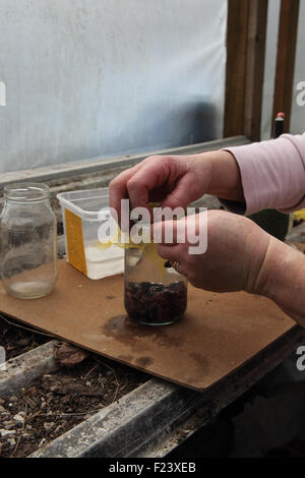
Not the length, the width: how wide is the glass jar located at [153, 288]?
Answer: 7.9 cm
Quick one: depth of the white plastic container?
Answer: 106.1 cm
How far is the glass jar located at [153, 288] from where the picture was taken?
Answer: 93.1 cm
